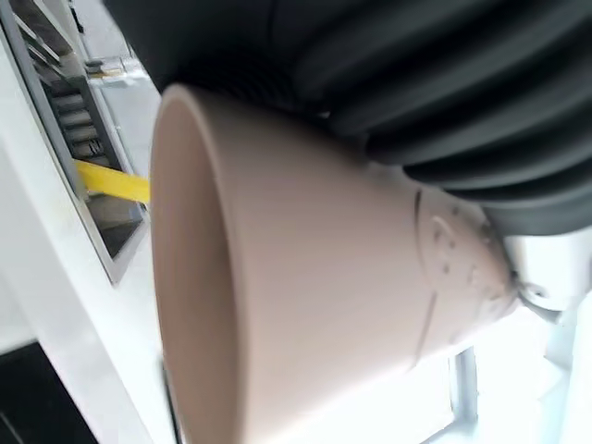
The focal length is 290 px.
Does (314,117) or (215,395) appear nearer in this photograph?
(314,117)

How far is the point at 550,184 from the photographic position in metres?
0.068

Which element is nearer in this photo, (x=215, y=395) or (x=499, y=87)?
(x=499, y=87)

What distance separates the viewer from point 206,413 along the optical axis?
0.330 feet

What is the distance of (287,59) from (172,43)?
1.09 inches

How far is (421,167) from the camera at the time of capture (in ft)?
0.237

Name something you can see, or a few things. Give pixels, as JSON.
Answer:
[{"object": "mug", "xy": [304, 277]}]

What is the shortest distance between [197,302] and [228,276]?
20 mm

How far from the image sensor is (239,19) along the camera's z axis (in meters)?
0.059

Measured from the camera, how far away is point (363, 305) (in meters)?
0.073

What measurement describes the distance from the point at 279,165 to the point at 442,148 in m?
0.036

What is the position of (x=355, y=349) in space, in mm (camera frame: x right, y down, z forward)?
(13, 28, 73)

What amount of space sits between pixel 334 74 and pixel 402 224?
0.136ft

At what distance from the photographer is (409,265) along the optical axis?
0.080m

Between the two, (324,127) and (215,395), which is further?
(215,395)

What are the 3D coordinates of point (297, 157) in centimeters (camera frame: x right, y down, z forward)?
(-0.1, -1.9, 6.8)

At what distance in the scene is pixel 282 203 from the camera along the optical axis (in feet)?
0.203

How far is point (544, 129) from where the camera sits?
2.31 inches
